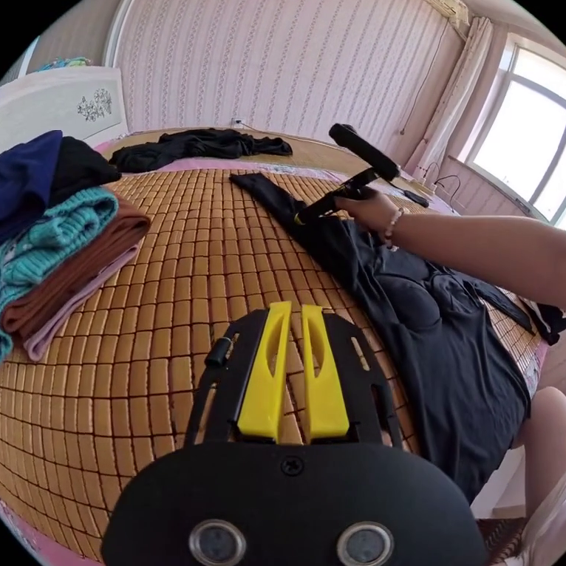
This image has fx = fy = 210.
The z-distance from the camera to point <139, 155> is 66.7cm.
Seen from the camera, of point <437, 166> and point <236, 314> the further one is point <437, 166>.
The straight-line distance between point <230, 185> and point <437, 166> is 254.0cm.
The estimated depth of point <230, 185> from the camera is 64.7cm.
